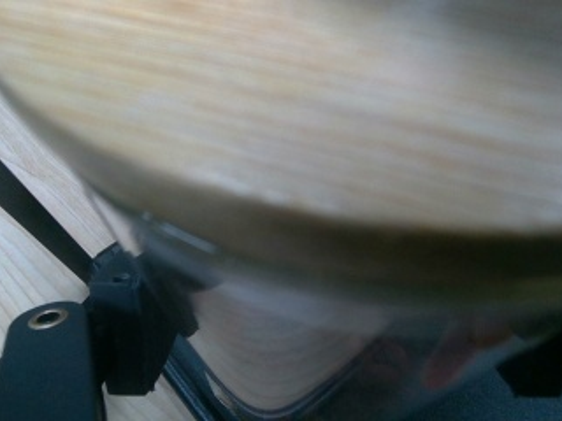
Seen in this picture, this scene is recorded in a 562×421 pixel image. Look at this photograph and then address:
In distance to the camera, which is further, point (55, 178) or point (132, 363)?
point (55, 178)

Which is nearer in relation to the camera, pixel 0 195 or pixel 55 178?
pixel 0 195

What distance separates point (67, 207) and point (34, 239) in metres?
0.025

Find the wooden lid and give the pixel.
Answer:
(327, 106)

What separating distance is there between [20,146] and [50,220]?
0.477 feet

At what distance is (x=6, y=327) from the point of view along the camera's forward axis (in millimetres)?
187

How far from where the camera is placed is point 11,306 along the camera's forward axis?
19.3 centimetres

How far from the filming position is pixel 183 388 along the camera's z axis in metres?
0.149

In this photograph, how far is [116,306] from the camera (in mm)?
70

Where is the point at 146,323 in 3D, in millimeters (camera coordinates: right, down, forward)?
(-25, 21, 72)

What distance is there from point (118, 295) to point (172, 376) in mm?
98

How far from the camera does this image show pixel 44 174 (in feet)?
0.796

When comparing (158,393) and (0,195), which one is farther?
(158,393)

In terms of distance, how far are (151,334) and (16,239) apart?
0.188 meters

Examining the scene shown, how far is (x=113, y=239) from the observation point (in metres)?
0.214

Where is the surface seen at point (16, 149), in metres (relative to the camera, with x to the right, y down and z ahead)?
(-0.177, -0.041, 0.256)

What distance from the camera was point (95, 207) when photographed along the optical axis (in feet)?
0.738

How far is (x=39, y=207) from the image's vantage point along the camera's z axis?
14.4 centimetres
